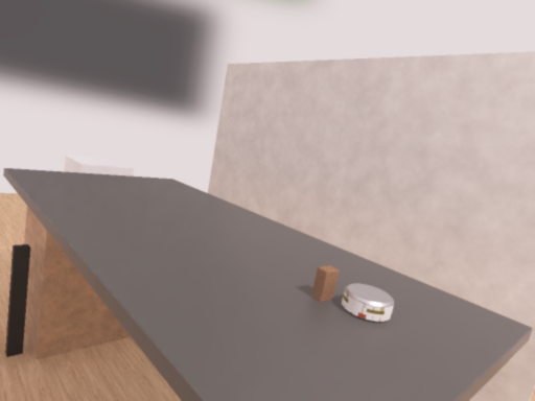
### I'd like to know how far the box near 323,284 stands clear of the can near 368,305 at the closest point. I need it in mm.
18 mm

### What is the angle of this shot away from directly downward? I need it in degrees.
81 deg

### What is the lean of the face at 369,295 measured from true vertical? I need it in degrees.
89 deg

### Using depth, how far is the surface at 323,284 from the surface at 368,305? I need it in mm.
84 mm

